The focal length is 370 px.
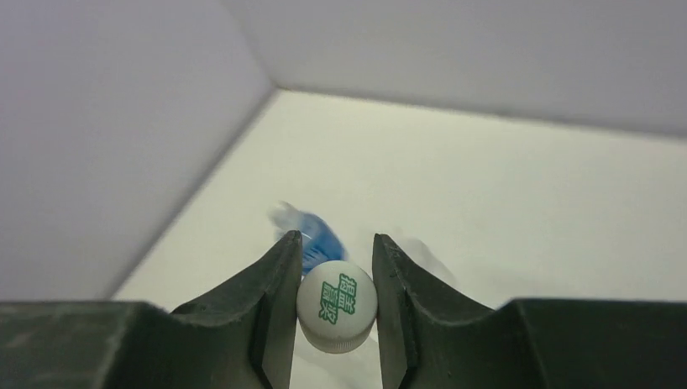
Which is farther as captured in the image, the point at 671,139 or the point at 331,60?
the point at 331,60

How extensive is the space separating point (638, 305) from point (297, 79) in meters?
0.87

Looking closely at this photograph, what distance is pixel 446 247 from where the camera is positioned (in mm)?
532

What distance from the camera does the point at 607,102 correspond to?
50.2cm

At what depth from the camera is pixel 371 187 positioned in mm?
650

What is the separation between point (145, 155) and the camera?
0.71 metres

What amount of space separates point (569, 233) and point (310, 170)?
0.46m

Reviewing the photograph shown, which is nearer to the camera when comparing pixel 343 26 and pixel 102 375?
pixel 102 375

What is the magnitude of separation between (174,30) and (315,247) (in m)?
0.55

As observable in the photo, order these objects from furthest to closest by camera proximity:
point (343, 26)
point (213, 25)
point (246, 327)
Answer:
point (213, 25) > point (343, 26) > point (246, 327)

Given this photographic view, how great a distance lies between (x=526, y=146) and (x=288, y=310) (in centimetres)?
57.2

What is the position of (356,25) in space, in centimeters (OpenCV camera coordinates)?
(2.2, -28.9, 62.1)

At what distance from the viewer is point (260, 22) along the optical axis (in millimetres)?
746

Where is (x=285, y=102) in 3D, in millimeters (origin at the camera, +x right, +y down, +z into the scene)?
(-144, -231, 913)

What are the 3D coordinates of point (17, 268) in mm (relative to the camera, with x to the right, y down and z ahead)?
(-538, 122, 594)

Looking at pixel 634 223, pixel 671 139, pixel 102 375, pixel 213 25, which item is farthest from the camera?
pixel 213 25

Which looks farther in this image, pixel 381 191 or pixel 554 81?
pixel 381 191

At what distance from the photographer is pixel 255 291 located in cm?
8.5

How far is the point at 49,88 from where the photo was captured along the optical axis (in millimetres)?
568

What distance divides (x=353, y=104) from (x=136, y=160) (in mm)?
455

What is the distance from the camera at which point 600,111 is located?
516mm

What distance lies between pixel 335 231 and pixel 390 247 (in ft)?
1.65

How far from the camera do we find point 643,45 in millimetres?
420
